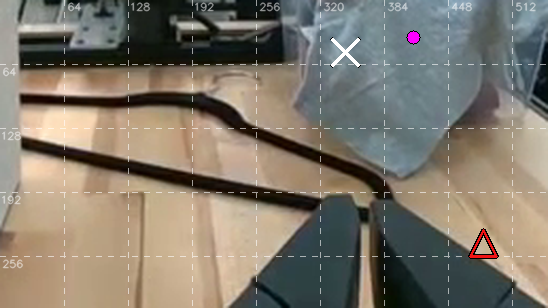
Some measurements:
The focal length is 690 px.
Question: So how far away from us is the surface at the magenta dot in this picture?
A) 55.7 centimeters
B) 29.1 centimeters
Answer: A

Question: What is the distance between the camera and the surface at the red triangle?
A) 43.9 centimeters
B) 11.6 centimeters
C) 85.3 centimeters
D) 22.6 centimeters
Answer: A

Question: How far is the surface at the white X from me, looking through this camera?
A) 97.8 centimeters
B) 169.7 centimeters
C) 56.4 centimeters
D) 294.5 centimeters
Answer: C

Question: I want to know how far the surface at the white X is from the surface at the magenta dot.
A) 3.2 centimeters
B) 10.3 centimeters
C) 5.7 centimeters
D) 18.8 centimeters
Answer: C

